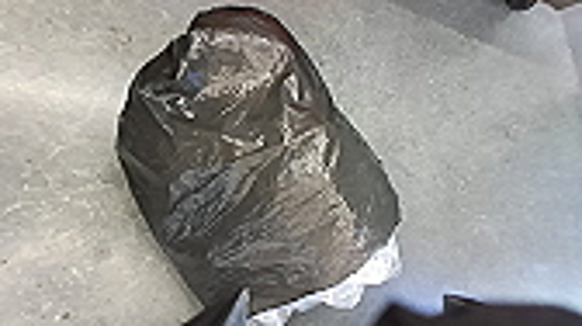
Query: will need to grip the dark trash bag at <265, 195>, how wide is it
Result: 24.0 cm.
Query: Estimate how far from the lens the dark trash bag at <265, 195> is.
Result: 32.3 cm.
